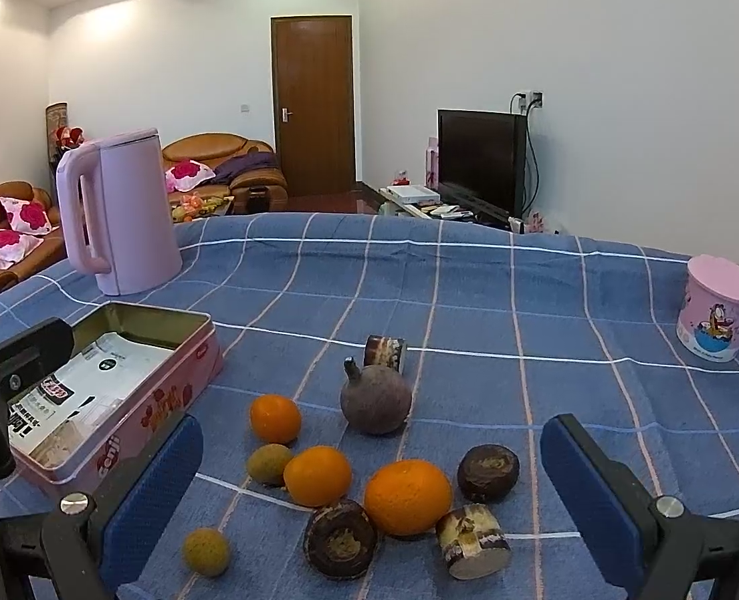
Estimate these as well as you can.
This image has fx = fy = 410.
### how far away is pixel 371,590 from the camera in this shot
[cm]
Approximately 16.7 centimetres.

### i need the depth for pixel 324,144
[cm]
Approximately 423.5 centimetres.

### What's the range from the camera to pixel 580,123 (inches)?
Approximately 51.4 inches.

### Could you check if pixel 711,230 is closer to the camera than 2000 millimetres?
Yes.

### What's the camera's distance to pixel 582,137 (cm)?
Approximately 131.3 centimetres.

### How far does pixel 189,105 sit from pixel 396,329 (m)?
Approximately 4.243 metres.

